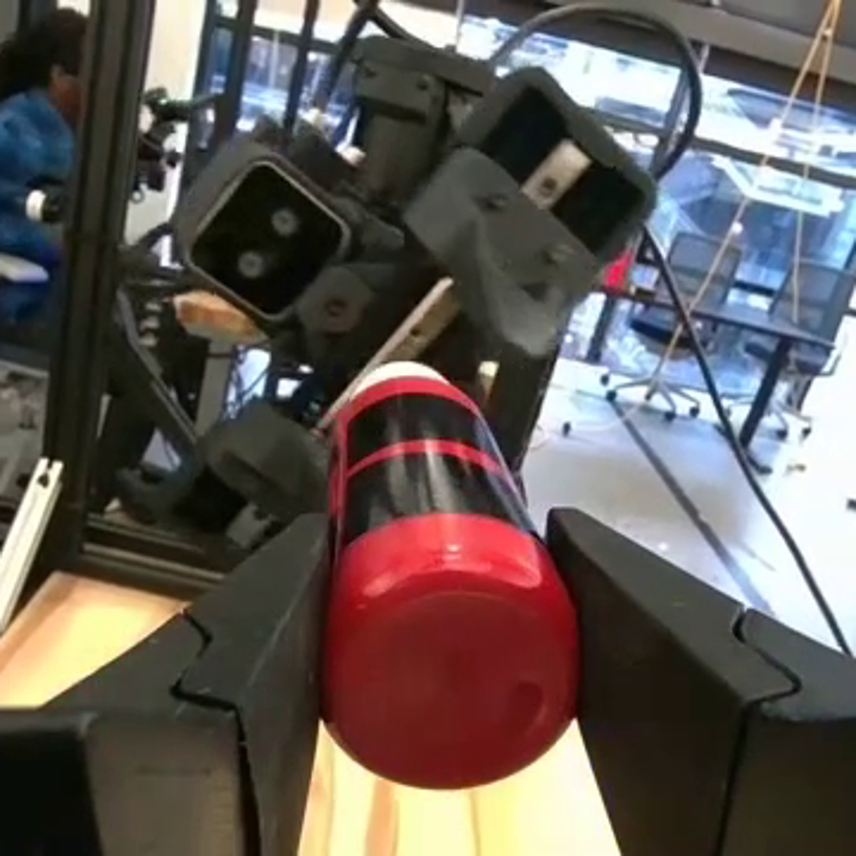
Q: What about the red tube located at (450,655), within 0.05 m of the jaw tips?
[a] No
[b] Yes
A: b
